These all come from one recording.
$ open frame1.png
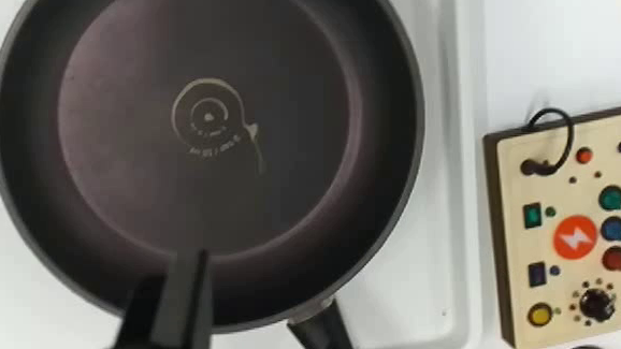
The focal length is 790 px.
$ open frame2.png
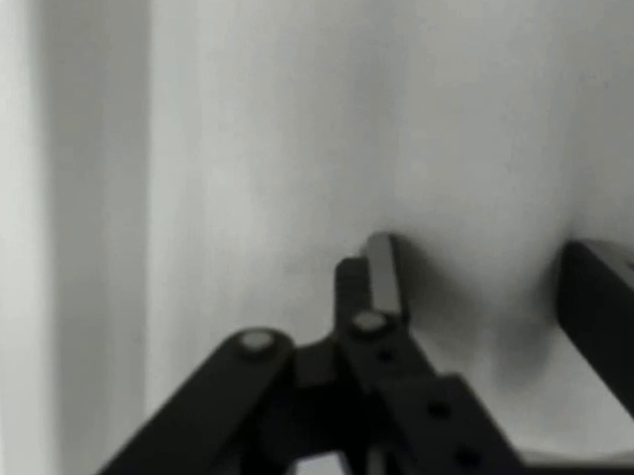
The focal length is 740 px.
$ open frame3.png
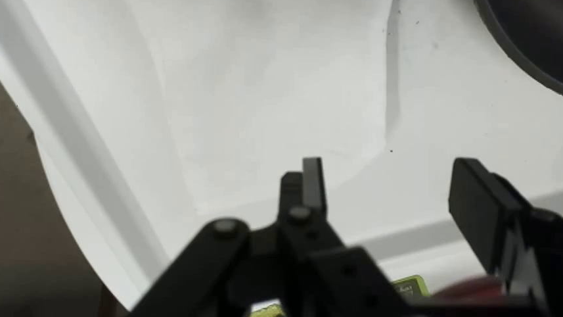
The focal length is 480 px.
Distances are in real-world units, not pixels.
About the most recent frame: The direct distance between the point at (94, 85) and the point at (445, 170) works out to twenty-seven centimetres.
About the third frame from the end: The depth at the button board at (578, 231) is sixty-five centimetres.
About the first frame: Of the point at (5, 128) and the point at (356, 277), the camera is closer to the point at (5, 128).
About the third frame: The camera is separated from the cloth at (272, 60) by thirty-two centimetres.
